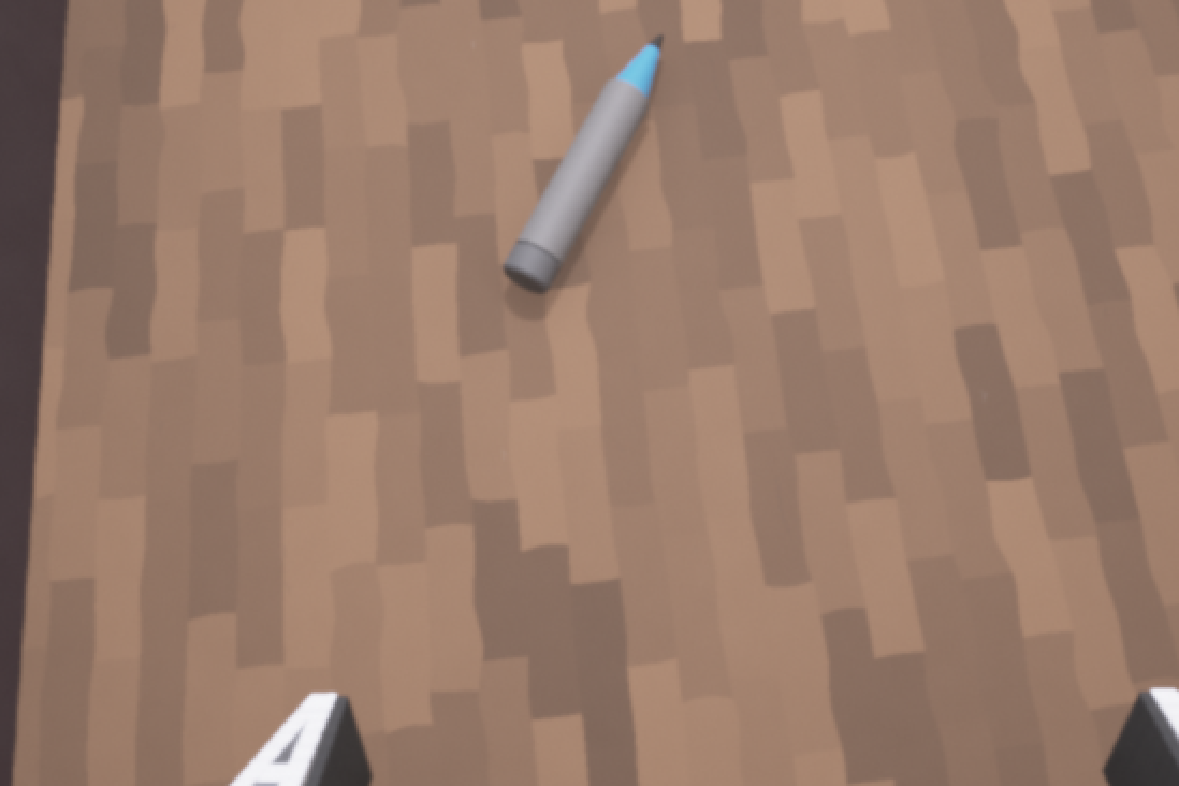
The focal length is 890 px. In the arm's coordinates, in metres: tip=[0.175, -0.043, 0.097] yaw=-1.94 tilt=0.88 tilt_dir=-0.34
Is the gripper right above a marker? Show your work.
Marker: at (583, 175)
Spot straight below the gripper: (711, 692)
Gap right in the image ≈ -0.041 m
Gap up in the image ≈ 0.169 m
Image right, in the arm's axes = (cos(yaw), sin(yaw)) = (cos(-1.94), sin(-1.94)) = (-0.361, -0.933)
Image up, in the arm's axes = (-sin(yaw), cos(yaw)) = (0.933, -0.361)
Move = gap right · image right + gap up · image up = -0.041 · (-0.361, -0.933) + 0.169 · (0.933, -0.361) = (0.172, -0.023) m
Target = tip + move = (0.175, -0.043) + (0.172, -0.023) = (0.347, -0.066) m
Length of the move = √(0.172² + (-0.023)²) = 0.174 m
Lined up (within 0.02 m)? 0.174 ≥ 0.02, so no
